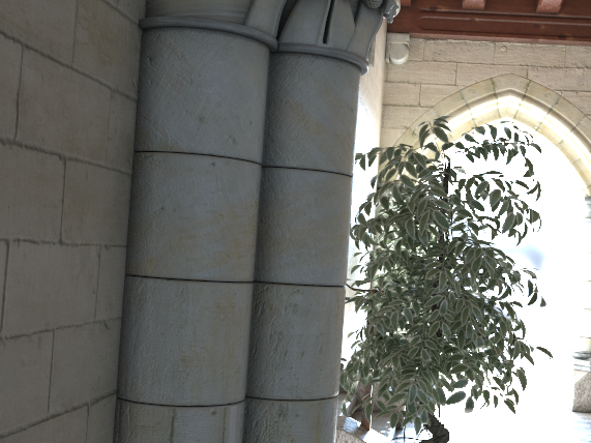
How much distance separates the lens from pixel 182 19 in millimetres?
1703

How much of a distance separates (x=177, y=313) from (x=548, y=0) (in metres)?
5.88

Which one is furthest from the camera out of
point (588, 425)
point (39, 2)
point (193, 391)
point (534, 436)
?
point (588, 425)

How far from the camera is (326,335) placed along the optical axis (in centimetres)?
187

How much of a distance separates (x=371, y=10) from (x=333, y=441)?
907 millimetres

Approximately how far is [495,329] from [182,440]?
168cm

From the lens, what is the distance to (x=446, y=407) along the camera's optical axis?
700 centimetres

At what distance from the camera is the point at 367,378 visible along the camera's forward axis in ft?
10.7

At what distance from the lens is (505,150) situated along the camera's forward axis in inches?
118

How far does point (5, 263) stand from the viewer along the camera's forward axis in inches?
50.9

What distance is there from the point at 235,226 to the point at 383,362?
147 centimetres

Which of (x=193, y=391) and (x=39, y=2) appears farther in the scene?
(x=193, y=391)

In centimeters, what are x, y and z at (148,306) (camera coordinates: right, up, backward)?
(-27, -16, -171)

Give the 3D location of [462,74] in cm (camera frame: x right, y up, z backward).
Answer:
(136, 120, -742)

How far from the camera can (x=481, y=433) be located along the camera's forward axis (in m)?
6.00

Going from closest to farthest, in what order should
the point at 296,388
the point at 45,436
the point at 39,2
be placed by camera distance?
the point at 39,2
the point at 45,436
the point at 296,388

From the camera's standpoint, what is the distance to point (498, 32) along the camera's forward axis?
23.8 feet

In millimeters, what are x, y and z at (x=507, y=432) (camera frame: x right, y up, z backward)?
(1438, -1430, -6085)

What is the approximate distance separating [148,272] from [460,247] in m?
1.45

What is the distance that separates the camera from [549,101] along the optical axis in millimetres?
7298

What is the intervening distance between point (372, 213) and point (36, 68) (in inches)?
232

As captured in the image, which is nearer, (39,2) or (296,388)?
(39,2)

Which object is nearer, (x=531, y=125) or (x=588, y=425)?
(x=588, y=425)
